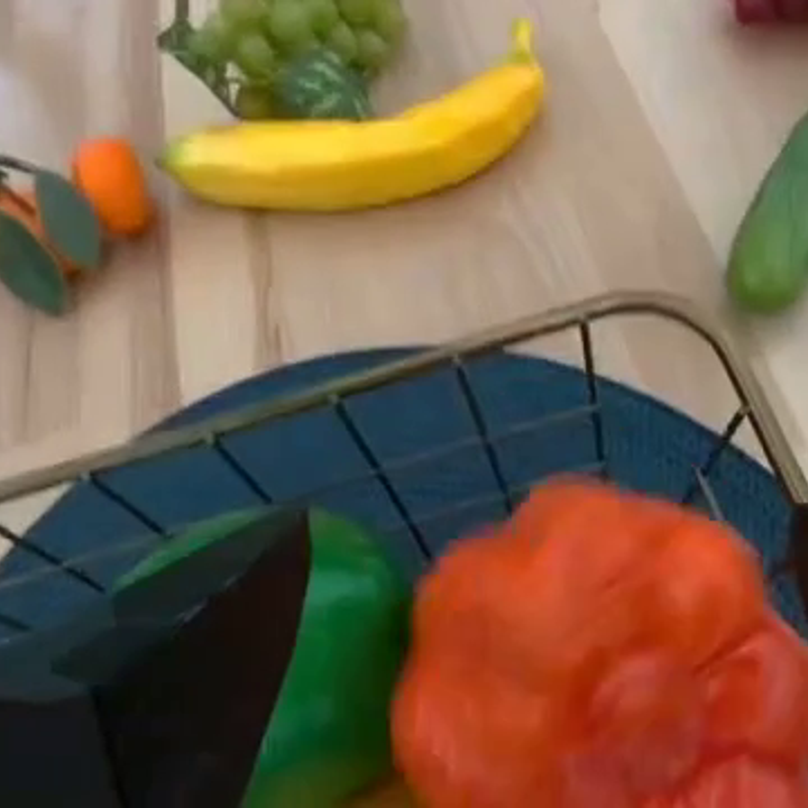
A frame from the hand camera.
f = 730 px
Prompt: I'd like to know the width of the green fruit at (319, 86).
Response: 4.0 cm

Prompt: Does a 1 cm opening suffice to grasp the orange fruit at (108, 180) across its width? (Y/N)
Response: N

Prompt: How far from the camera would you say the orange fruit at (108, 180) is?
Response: 32.6 cm

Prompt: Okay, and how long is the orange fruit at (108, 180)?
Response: 4.4 cm

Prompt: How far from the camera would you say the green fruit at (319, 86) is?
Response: 33.0 cm

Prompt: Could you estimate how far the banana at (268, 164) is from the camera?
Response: 32.2 cm

